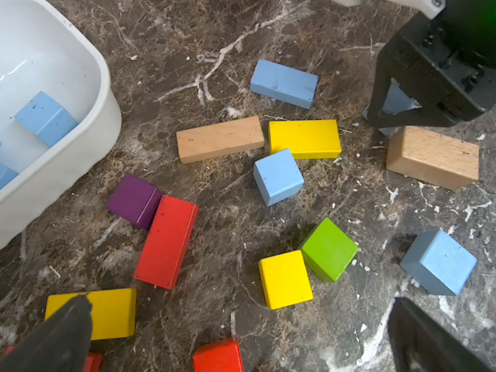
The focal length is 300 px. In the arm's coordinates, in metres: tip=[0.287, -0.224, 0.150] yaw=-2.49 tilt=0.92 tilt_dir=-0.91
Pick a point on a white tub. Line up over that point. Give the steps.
White tub: pixel (101, 118)
Where the gripper would land: (243, 302)
Offset right in the image ≈ -0.105 m
Offset up in the image ≈ 0.116 m
Image right, in the arm's axes = (cos(yaw), sin(yaw)) = (cos(-2.49), sin(-2.49)) = (-0.795, -0.606)
Image up, in the arm's axes = (-sin(yaw), cos(yaw)) = (0.606, -0.795)
Move = offset right * image right + offset up * image up = -0.105 * (-0.795, -0.606) + 0.116 * (0.606, -0.795) = (0.154, -0.029) m
New position = tip + move = (0.287, -0.224) + (0.154, -0.029) = (0.441, -0.253) m
Distance to move = sqrt(0.154^2 + (-0.029)^2) = 0.157 m
Already lined up (within 0.02 m)? 0.157 >= 0.02, so no
